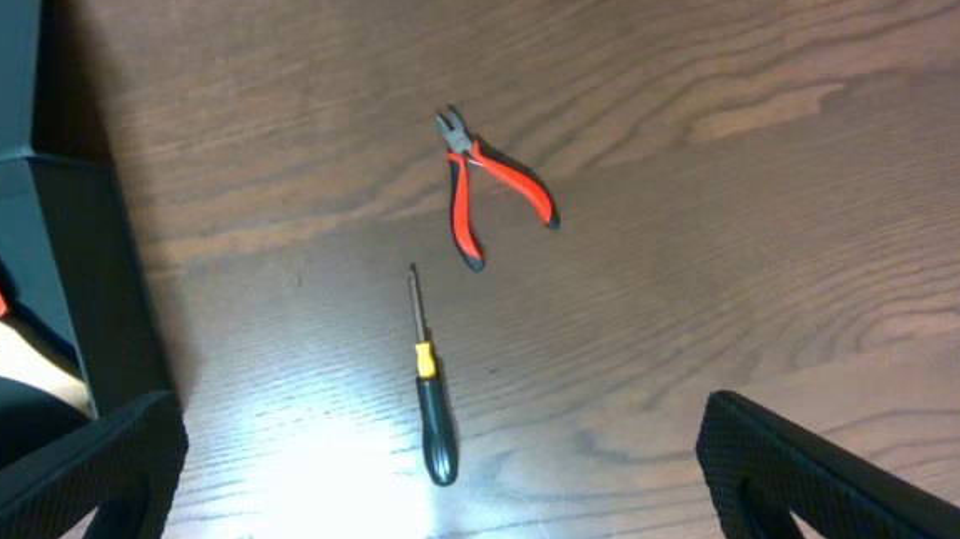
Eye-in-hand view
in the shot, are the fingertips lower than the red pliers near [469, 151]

yes

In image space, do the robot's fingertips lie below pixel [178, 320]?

yes

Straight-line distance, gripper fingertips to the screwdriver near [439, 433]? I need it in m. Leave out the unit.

0.292

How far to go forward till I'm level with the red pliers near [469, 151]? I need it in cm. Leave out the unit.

28.5

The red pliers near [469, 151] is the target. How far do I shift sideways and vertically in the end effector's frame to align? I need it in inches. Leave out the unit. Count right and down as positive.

0.8, 1.1

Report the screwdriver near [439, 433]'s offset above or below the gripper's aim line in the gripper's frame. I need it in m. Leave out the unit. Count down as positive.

0.203

